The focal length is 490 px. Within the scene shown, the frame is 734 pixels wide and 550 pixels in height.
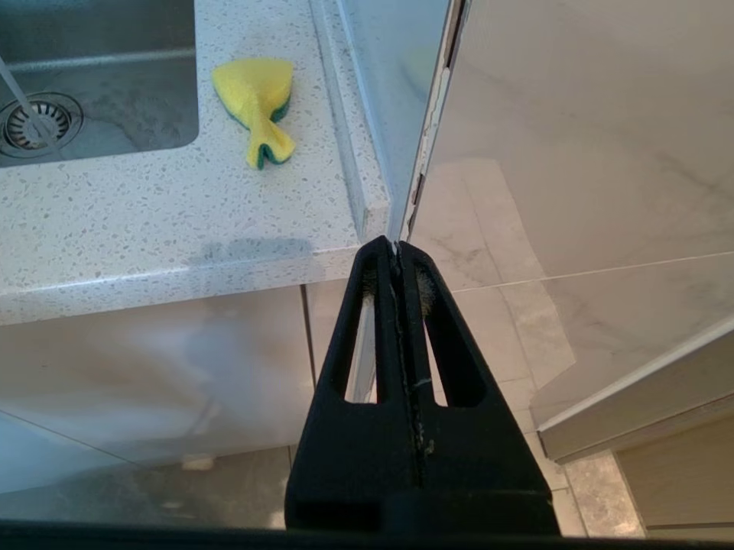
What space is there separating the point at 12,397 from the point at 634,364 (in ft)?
2.627

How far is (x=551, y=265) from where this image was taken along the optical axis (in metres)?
0.355

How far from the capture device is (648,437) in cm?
91.5

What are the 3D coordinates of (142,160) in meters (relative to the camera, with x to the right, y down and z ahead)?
(-0.159, -0.081, 0.338)

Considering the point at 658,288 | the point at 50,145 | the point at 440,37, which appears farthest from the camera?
the point at 50,145

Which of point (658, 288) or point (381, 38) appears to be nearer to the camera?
point (381, 38)

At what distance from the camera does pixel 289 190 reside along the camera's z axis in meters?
0.334

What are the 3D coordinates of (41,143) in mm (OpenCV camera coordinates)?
(-431, -173, 626)

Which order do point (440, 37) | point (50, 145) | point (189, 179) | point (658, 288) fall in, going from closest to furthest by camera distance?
point (440, 37) → point (189, 179) → point (658, 288) → point (50, 145)

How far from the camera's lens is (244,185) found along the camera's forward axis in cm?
33.4

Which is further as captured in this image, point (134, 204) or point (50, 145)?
point (50, 145)

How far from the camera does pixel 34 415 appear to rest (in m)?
0.530

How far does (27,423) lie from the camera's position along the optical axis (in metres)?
0.552

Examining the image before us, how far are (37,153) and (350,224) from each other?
0.528 metres

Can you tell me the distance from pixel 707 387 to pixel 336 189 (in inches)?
26.97

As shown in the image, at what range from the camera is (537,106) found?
0.205 m

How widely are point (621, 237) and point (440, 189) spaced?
16.1cm

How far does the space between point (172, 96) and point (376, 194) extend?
51.9cm

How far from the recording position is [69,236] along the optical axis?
0.307 metres

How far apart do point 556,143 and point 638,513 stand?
113.6cm

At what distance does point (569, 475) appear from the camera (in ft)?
3.670

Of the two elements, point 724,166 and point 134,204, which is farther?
point 134,204

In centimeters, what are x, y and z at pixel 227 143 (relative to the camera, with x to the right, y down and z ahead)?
(-10.1, -9.5, 35.0)
